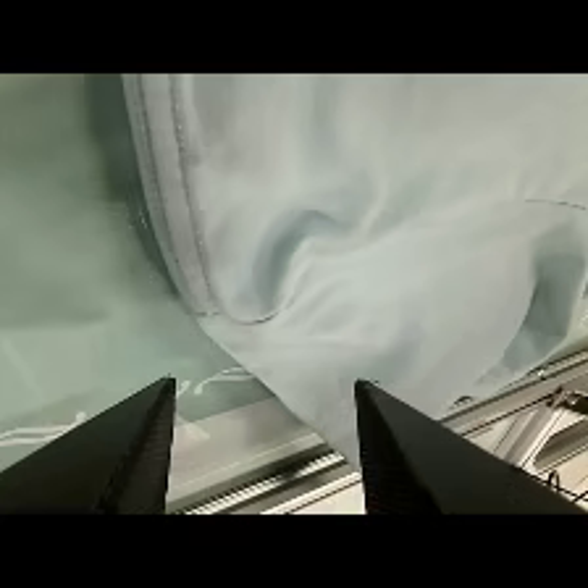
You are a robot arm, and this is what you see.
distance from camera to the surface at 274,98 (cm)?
15.1
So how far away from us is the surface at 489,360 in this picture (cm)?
29.7
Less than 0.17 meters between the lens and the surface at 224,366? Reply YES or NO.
NO.
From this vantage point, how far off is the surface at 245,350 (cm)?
20.7
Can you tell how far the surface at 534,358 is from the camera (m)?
0.305
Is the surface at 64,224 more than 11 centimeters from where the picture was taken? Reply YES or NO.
YES.
